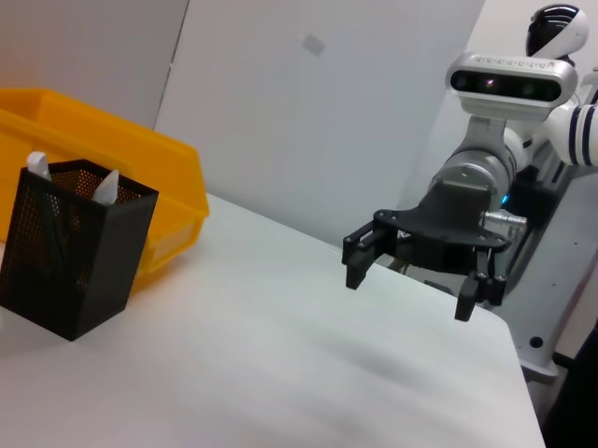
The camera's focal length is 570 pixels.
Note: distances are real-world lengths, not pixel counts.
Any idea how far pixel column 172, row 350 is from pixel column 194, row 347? 2.2 centimeters.
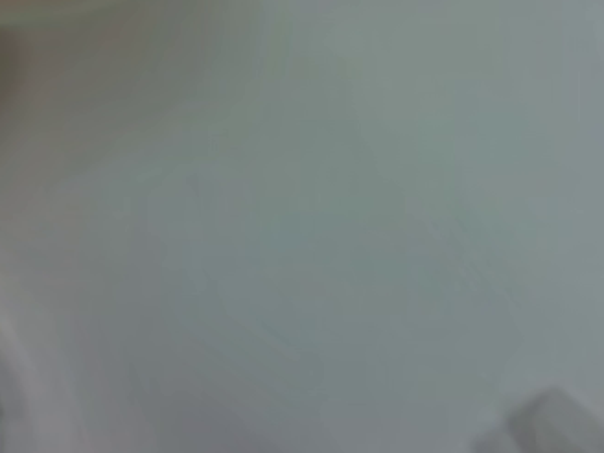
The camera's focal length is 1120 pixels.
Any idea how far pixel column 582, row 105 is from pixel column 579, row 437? 6.1 centimeters.
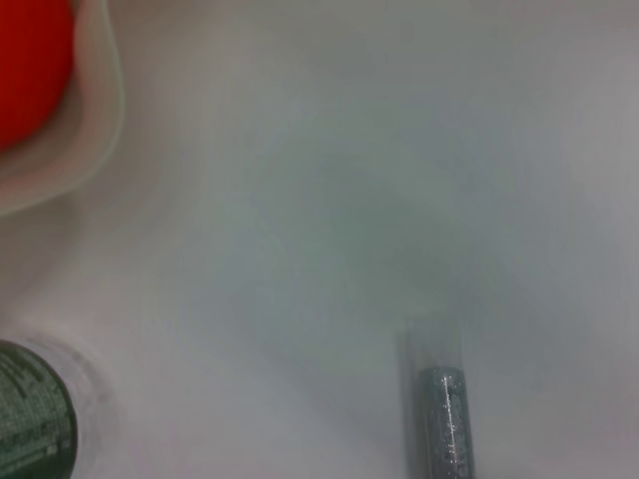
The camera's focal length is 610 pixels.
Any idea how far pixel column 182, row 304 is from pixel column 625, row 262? 14.8 centimeters.
